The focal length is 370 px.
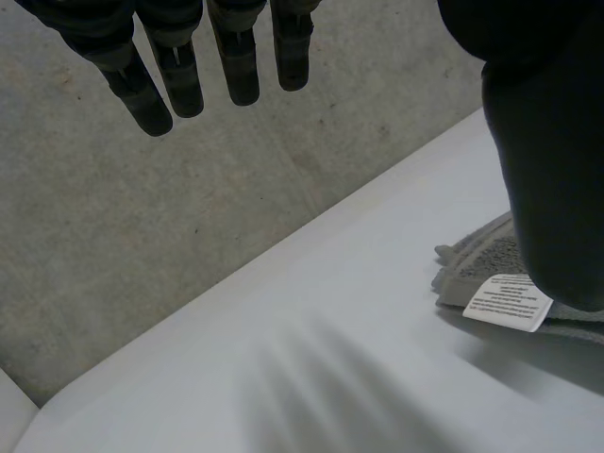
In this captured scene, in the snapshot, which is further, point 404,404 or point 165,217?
point 165,217

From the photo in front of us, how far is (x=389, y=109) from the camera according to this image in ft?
2.50

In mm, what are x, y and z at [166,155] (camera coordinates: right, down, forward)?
(-232, -127, 628)

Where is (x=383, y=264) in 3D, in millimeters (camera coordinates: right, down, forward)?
(83, 36, 383)

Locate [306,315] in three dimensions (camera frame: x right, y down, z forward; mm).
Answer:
(3, 86, 371)

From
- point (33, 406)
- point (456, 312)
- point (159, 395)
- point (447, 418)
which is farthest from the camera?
point (33, 406)

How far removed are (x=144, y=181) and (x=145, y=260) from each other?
0.437ft

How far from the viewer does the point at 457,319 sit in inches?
9.83

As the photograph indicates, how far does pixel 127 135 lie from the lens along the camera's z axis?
0.61 metres

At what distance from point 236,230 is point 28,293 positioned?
342 millimetres

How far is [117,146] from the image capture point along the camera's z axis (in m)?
0.60

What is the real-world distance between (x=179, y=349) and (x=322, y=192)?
0.39 m

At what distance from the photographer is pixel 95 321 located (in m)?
0.61

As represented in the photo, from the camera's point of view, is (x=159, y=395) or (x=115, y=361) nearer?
(x=159, y=395)

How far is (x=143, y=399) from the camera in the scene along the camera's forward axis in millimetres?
393

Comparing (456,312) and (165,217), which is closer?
(456,312)

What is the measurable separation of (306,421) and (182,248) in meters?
0.47

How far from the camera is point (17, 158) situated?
0.56m

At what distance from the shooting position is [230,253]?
0.68 m

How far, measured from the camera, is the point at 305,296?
1.355 ft

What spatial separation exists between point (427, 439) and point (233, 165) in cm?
56.3

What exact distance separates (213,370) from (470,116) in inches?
29.47

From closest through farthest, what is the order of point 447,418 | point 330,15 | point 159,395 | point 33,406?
point 447,418
point 159,395
point 33,406
point 330,15
